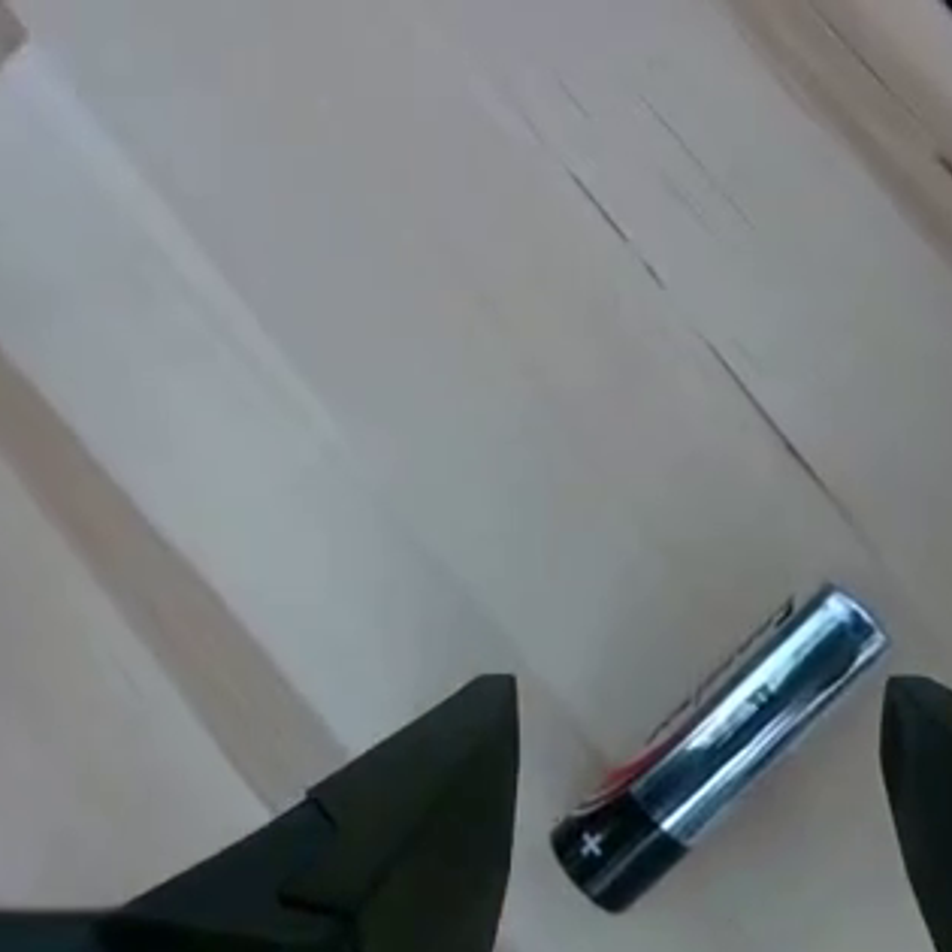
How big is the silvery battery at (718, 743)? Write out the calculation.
Actual size ≈ 4.9 cm
Edge pixels: (574, 885), (863, 602)
Size in the image = √((863 − 574)² + (885 − 602)²) = 404 px
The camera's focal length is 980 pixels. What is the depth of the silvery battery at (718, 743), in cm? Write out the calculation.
Distance from the camera = focal length × actual size / size in the image = 980 × 4.9 / 404 = 11.9 cm
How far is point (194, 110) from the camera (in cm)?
13.4
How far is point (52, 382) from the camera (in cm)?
13.8
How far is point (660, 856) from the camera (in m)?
0.117
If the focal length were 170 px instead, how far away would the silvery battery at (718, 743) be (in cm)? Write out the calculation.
Distance from the camera = focal length × actual size / size in the image = 170 × 4.9 / 404 = 2.1 cm
